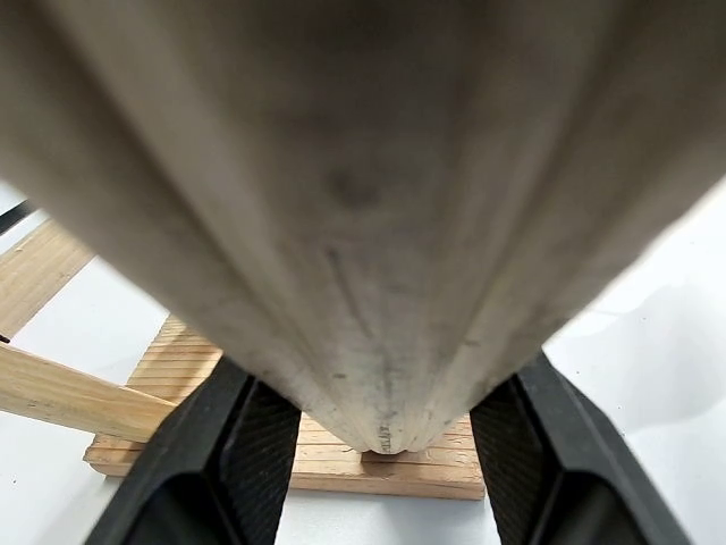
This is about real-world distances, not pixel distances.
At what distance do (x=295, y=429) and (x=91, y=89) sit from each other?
72 millimetres

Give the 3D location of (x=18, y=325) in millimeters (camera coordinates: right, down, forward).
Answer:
(-330, 29, 318)

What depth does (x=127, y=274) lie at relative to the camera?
45 mm

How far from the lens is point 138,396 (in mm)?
159

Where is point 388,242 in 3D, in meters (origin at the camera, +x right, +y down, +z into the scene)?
(0.002, -0.006, 0.040)

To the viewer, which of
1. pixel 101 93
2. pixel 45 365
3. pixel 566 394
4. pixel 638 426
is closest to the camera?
pixel 101 93

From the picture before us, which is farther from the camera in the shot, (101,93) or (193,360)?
(193,360)

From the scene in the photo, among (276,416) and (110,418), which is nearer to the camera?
(276,416)

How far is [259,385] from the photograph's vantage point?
0.066 m

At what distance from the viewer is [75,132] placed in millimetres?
33

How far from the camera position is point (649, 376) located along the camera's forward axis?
0.205 m

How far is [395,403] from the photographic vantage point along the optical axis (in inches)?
2.84

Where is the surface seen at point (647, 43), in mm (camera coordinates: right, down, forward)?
(24, -21, 29)

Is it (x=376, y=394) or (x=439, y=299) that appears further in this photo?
(x=376, y=394)

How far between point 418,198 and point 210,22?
0.023 meters

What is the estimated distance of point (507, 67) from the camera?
0.029 meters

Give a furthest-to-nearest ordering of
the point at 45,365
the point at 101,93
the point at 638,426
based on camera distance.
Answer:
the point at 638,426
the point at 45,365
the point at 101,93

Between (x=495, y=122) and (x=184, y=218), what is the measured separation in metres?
0.034

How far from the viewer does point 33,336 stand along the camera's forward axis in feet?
1.011

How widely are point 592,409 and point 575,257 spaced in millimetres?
33

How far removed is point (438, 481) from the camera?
5.52 inches
